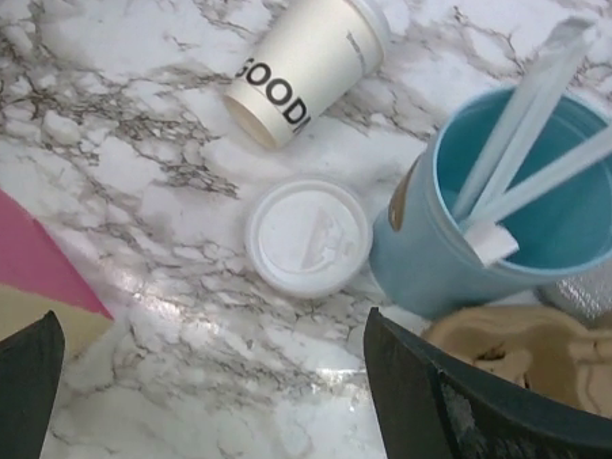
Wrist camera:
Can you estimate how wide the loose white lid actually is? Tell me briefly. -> I'd say 9.3 cm.
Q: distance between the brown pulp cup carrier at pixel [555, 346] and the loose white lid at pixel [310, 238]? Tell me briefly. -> Straight line: 17.6 cm.
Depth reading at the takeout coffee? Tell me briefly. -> 38.5 cm.
